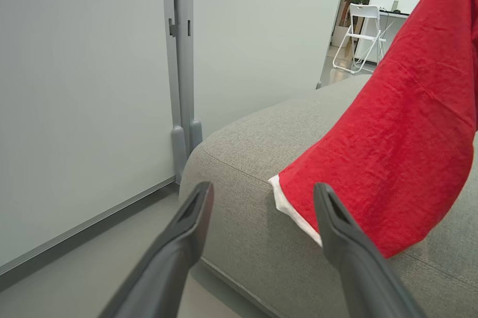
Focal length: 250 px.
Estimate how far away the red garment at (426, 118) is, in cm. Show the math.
Actual size ≈ 11.4 cm
Edge pixels: (373, 75), (472, 156)
Size in the image = √((472 − 373)² + (156 − 75)²) = 128 px
Distance from the camera = focal length × actual size ÷ size in the image = 250 × 11.4 ÷ 128 = 22.3 cm
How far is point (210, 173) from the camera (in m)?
0.411
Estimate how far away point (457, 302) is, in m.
0.263
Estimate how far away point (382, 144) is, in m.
0.241
